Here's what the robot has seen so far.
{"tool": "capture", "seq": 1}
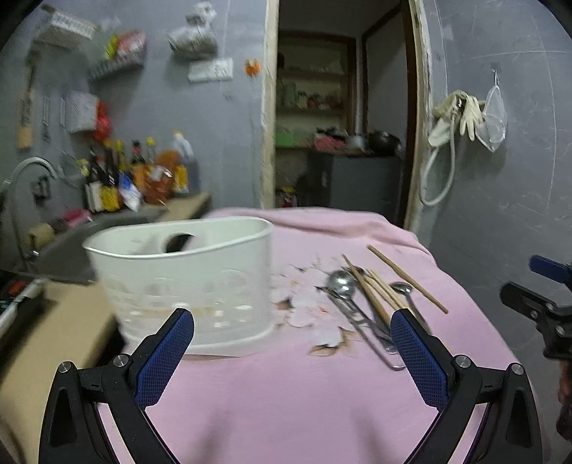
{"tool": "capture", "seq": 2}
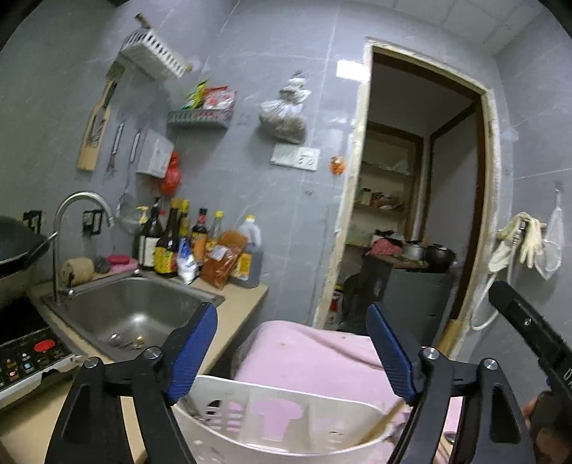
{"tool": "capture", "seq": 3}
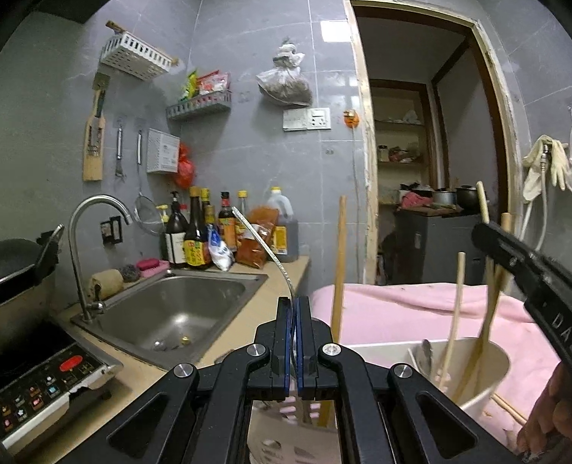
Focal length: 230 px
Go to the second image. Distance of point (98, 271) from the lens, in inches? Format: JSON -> {"answer_in": 21.6}
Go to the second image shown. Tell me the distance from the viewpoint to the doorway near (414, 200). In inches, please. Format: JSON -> {"answer_in": 76.2}
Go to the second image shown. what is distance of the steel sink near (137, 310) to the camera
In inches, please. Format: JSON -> {"answer_in": 24.5}
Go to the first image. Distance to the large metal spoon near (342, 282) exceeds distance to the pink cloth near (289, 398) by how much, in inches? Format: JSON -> {"answer_in": 6.1}
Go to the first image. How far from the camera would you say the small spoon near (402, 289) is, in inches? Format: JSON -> {"answer_in": 12.1}
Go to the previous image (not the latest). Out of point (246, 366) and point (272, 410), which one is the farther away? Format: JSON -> {"answer": "point (246, 366)"}
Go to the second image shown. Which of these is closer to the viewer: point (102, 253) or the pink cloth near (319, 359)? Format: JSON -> {"answer": "pink cloth near (319, 359)"}
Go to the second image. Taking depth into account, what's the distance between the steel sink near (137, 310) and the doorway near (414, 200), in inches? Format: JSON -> {"answer_in": 87.1}
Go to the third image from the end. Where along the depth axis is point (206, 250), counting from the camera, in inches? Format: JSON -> {"answer_in": 6.6}
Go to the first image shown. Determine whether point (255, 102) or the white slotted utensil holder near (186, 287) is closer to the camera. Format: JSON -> {"answer": "white slotted utensil holder near (186, 287)"}
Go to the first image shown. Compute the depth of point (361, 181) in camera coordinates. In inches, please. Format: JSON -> {"answer_in": 51.8}
